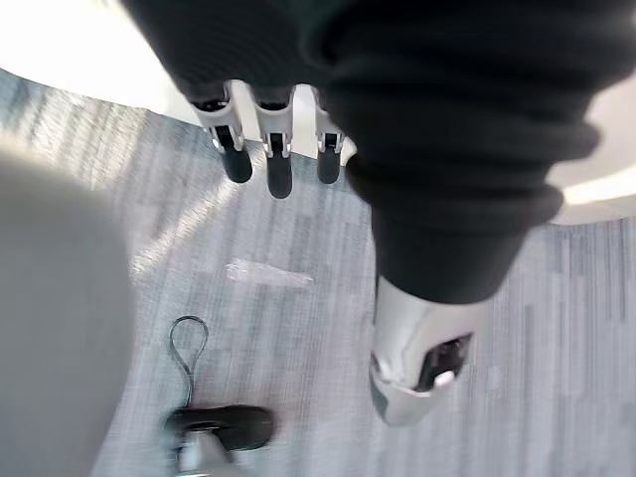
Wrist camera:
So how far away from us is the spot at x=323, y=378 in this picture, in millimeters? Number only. 612
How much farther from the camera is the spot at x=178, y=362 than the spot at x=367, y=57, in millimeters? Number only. 471
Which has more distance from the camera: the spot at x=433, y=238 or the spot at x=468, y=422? spot at x=468, y=422
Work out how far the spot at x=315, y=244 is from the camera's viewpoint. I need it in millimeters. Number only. 639
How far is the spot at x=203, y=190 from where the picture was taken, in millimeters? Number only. 575
